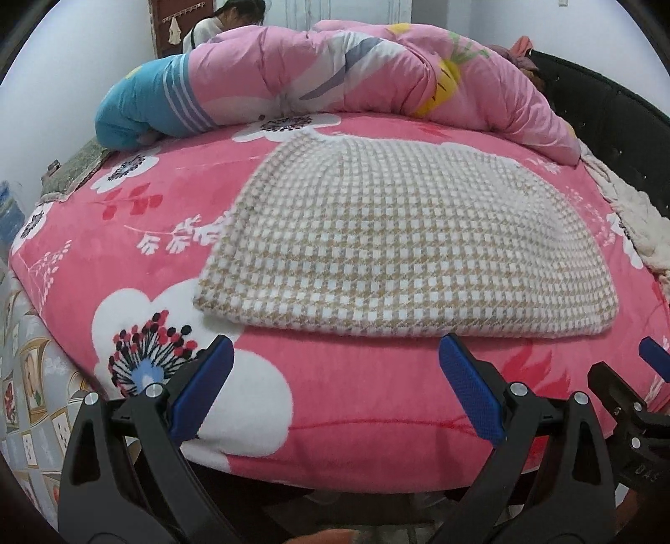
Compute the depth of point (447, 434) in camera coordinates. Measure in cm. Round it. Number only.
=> 15
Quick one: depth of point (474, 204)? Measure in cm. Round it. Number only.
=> 24
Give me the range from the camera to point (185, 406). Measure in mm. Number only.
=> 64
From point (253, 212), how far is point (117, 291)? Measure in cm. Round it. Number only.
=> 19
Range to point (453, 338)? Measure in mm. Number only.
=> 103
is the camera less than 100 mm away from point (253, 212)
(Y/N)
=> N.
